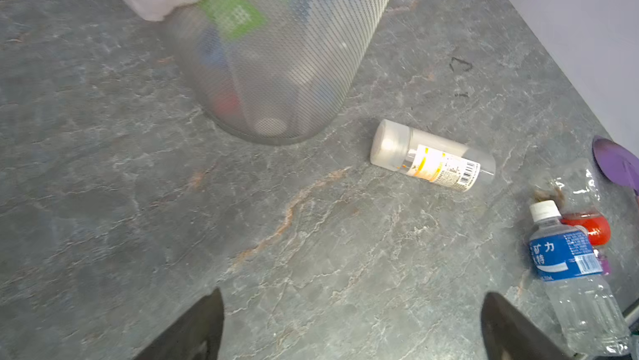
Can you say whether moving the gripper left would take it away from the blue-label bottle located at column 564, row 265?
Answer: yep
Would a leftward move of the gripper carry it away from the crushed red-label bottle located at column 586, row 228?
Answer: yep
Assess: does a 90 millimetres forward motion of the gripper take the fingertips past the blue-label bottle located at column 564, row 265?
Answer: nope
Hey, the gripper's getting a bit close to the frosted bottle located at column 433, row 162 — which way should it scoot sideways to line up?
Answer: right
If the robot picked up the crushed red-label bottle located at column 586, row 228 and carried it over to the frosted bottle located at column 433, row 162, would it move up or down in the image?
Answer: up
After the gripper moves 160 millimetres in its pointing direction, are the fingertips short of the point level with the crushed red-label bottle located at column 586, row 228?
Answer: yep
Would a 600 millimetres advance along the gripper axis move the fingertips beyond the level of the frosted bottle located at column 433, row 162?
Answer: yep
